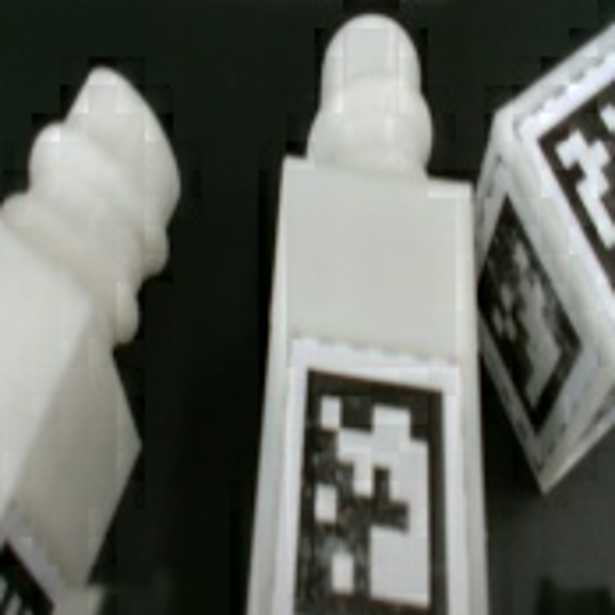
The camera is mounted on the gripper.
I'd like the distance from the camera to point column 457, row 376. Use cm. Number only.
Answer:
8.0
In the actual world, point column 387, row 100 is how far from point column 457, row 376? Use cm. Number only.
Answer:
3.5
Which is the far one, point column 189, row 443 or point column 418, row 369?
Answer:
point column 189, row 443
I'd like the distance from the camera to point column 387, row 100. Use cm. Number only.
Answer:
10.2
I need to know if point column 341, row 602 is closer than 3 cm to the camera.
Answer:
no
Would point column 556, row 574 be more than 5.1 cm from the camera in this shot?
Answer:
yes
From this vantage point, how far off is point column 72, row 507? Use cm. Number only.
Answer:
8.9
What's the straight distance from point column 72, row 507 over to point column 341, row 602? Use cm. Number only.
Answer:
4.6
